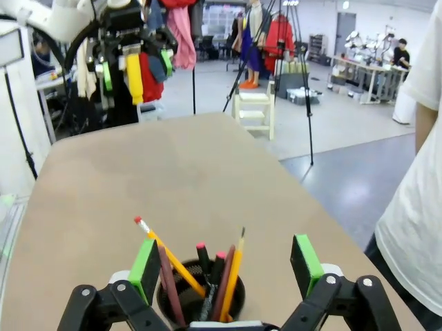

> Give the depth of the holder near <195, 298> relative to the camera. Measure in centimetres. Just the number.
26.2
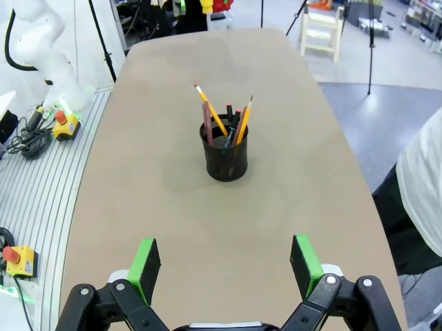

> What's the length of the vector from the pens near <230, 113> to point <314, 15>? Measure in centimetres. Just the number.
255.5
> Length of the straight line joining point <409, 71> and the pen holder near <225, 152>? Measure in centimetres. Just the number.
336.6
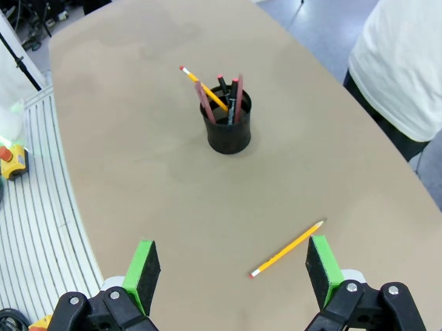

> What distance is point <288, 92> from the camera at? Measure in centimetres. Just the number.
56.7
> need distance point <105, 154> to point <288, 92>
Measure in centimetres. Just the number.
39.7
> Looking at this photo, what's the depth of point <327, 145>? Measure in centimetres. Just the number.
50.7
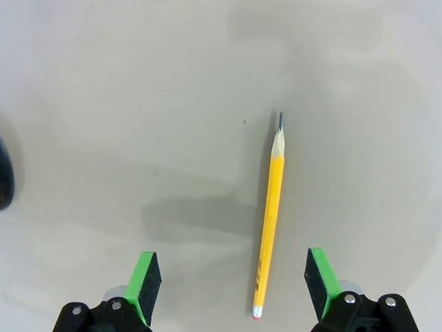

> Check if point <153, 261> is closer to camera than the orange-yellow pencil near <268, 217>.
Yep
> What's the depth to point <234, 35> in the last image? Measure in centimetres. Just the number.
13.3
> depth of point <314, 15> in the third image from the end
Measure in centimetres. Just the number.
218.5
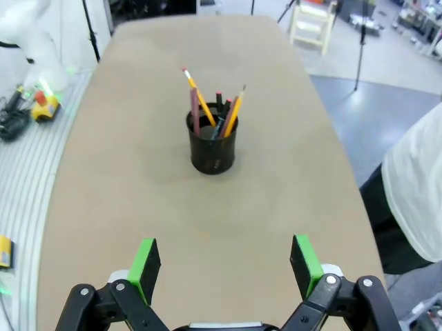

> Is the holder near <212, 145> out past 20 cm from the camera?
Yep
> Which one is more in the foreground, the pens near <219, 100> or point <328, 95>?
pens near <219, 100>
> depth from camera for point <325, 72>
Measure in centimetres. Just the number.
226.1
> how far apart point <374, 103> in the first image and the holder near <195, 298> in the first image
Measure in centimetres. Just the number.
525.9
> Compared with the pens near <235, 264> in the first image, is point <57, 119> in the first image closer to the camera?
Nope
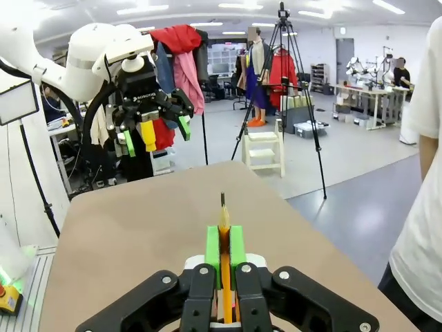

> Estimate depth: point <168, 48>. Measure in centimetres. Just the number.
163.5
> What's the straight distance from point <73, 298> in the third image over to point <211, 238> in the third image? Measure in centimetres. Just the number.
37.4
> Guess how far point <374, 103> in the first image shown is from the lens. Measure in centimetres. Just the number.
423.4
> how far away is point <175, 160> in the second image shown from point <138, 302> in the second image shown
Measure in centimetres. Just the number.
44.1
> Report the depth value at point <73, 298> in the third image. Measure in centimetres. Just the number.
9.0
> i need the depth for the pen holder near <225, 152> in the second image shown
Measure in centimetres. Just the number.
41.0
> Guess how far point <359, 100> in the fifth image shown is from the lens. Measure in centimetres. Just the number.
205.7
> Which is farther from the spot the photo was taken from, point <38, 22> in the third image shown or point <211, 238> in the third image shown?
point <38, 22> in the third image shown
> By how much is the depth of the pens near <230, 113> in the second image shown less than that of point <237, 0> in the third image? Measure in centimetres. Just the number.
30.0
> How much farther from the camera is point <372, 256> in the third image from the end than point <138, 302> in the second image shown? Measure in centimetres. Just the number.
9.2
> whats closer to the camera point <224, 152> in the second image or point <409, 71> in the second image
point <224, 152> in the second image
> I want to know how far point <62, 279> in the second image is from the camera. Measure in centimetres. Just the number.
50.3
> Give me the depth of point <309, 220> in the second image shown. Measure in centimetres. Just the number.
41.8
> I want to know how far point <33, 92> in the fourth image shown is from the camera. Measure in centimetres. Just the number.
14.8
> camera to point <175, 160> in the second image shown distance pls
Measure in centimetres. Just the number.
51.6
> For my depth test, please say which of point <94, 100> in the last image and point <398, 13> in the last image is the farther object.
point <398, 13> in the last image
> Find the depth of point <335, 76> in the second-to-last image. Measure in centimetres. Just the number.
223.9
